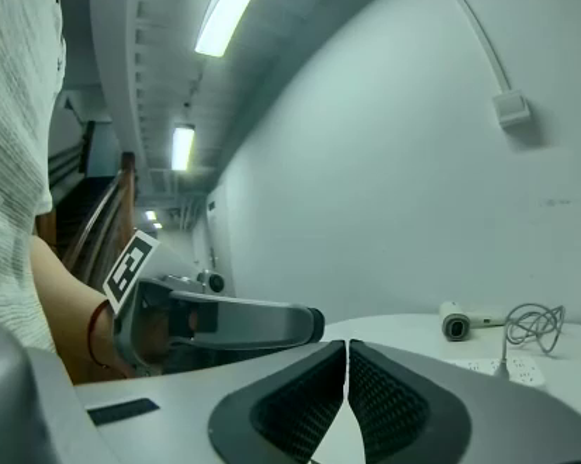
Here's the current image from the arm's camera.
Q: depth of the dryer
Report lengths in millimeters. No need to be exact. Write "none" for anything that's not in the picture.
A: 366
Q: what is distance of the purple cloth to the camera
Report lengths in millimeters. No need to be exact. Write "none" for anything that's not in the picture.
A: none
